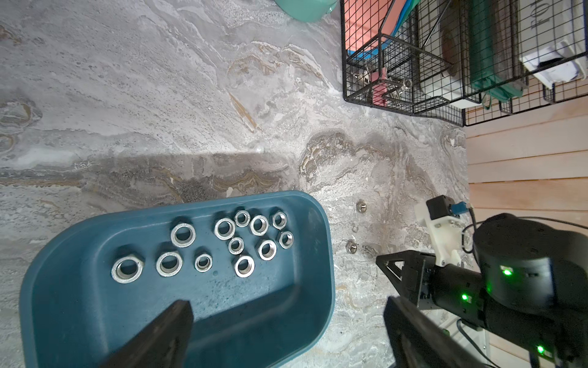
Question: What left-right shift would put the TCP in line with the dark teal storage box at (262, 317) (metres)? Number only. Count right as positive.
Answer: -0.033

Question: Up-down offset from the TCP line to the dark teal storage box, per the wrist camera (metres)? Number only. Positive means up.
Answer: -0.164

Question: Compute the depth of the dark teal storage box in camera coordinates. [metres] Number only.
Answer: 0.258

